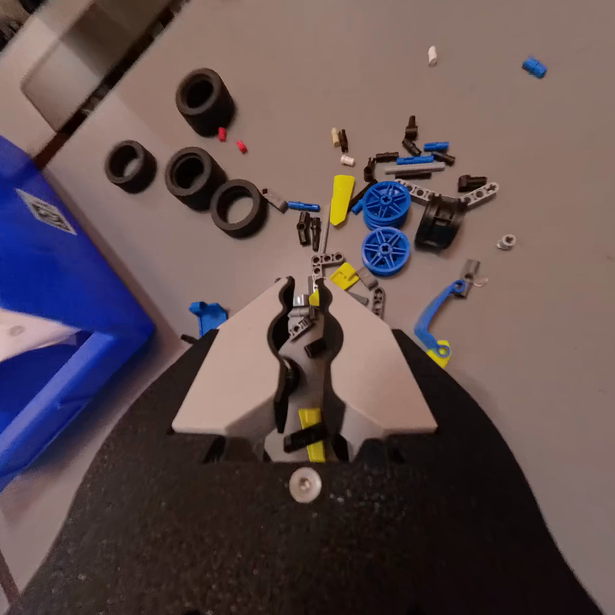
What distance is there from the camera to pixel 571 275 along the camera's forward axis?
15.6 cm

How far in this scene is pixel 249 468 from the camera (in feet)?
0.172

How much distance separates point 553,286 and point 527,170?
0.256ft

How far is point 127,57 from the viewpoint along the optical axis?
0.265 m

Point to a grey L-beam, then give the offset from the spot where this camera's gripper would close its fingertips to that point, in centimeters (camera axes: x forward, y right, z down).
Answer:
(324, 261), offset (3.1, 1.2, -1.8)

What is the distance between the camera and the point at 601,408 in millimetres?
145

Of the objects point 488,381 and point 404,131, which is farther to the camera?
point 404,131

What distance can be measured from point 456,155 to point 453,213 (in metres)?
0.064

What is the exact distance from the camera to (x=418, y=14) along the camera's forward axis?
0.199 meters

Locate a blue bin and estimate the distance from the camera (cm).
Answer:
[50,299], 14.0 cm

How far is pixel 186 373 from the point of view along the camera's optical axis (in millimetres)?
78

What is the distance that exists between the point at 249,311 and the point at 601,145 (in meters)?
0.238

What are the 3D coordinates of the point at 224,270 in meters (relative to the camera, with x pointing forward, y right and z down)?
(0.208, -0.067, -0.030)

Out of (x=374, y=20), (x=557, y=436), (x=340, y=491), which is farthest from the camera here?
(x=374, y=20)

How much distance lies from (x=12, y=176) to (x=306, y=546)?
33.0 cm

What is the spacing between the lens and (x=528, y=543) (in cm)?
4.6

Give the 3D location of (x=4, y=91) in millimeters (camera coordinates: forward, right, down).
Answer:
(295, -345, -246)

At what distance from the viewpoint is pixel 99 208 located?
0.244 m

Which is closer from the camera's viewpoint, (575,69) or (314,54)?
(575,69)
